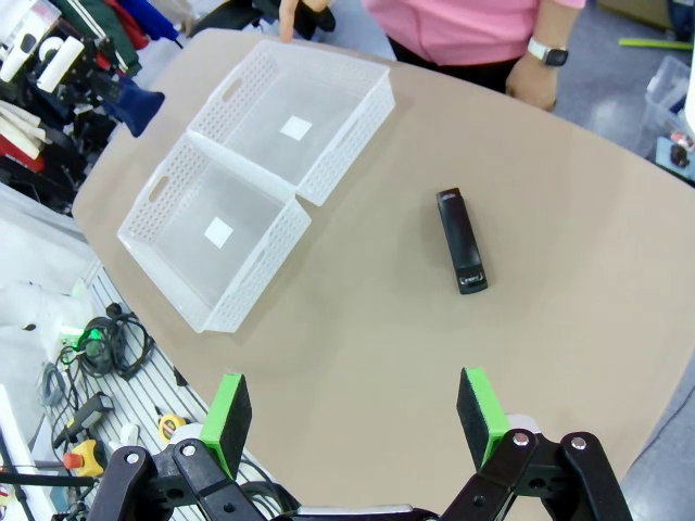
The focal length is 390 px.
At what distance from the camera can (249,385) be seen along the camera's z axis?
0.50 m

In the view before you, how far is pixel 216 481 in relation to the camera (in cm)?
8.2

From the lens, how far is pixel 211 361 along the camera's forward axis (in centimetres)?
53.3

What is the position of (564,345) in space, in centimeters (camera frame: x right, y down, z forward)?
(23.2, 8.3, 37.5)

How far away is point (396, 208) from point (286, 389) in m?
0.27

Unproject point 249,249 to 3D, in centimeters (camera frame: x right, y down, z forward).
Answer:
(-14.4, -2.8, 56.4)

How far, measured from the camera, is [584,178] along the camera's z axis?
0.42 metres

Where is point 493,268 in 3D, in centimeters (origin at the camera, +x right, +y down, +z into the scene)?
(16.6, 0.0, 43.0)

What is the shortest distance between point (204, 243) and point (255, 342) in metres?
0.20

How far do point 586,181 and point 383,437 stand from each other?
389 millimetres

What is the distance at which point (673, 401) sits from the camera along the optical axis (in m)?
0.94

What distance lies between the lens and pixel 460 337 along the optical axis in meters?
0.42

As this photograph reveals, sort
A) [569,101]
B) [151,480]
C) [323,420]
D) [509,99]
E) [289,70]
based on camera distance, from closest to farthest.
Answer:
[151,480] < [323,420] < [509,99] < [289,70] < [569,101]

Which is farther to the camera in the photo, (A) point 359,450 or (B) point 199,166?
(B) point 199,166

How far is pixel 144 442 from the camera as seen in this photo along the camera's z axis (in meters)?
0.70

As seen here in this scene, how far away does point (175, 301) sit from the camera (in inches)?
19.81

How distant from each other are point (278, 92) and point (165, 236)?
1.062 feet

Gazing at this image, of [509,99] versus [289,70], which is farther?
[289,70]

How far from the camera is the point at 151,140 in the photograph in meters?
0.78

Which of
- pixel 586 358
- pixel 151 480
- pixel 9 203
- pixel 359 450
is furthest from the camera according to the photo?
pixel 9 203

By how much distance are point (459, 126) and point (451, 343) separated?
29.0 centimetres

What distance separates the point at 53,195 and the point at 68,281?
872 mm
